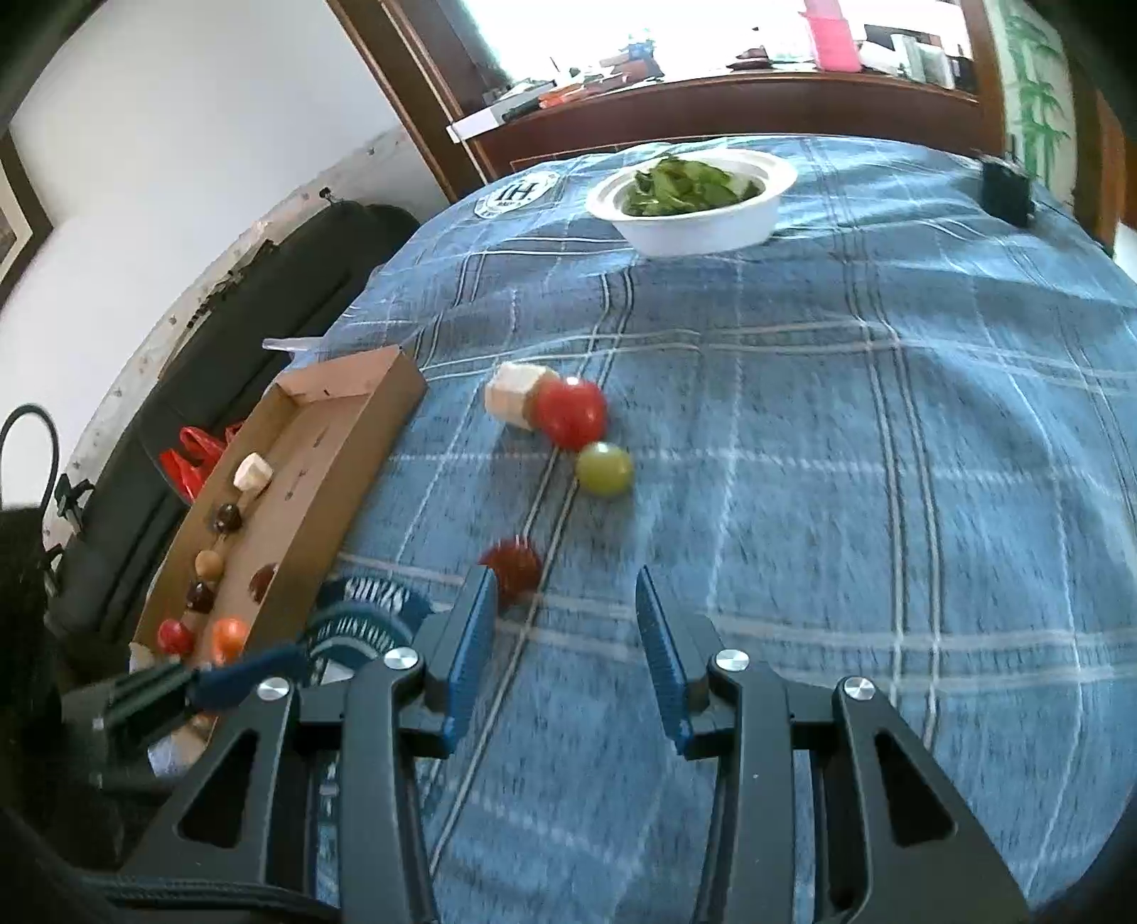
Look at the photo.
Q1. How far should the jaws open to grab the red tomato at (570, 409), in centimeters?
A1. 3.3 centimeters

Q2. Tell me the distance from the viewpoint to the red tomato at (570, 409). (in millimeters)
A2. 188 millimeters

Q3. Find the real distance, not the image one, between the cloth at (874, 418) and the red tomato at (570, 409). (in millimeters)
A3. 134 millimeters

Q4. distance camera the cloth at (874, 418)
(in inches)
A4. 5.9 inches

